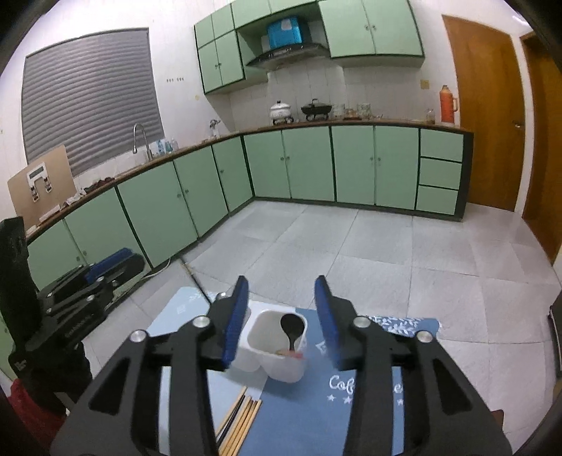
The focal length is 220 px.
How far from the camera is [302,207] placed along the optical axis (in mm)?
2057

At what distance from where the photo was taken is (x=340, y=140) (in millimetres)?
1602

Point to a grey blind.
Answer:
(91, 98)

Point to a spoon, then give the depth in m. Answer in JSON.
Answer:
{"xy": [291, 327], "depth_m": 0.270}

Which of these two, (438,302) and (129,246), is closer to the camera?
(438,302)

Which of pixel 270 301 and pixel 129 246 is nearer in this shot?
pixel 270 301

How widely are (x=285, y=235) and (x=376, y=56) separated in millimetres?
1663

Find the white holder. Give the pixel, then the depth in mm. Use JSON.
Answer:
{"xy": [272, 345], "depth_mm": 282}

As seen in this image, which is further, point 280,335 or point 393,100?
point 393,100

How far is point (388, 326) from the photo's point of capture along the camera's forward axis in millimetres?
343

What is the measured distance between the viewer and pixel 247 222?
1.954 meters

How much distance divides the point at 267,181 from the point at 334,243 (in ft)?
3.525

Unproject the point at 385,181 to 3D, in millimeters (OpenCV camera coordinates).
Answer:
(848, -392, 1587)

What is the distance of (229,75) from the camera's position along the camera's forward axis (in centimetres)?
180.7

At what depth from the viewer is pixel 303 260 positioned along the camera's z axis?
1364 millimetres

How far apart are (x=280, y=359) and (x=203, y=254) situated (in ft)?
4.935

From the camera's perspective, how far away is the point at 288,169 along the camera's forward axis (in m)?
2.000

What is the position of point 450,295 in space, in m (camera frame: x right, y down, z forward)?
(0.909, 0.358, 0.854)

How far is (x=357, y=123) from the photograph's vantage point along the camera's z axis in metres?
1.456

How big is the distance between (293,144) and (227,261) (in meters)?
1.159
